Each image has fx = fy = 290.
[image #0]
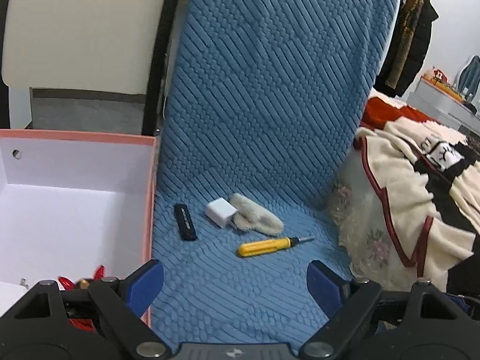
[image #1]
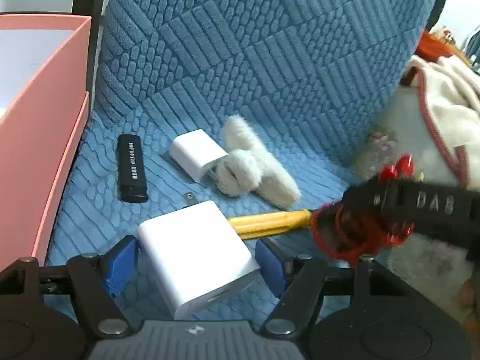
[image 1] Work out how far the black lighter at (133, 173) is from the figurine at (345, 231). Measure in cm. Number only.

19.2

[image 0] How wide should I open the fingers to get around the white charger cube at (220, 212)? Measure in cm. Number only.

5.0

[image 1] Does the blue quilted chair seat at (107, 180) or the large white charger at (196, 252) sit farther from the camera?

blue quilted chair seat

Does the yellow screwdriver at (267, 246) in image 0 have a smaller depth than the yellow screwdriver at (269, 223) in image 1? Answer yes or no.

no

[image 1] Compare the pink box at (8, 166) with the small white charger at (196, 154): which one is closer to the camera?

pink box

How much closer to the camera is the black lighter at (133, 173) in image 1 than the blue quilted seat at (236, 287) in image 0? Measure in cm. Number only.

15.3

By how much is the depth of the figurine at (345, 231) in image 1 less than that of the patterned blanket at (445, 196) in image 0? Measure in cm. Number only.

19.6

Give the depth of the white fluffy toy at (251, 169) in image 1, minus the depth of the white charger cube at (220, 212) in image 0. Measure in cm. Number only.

-24.6

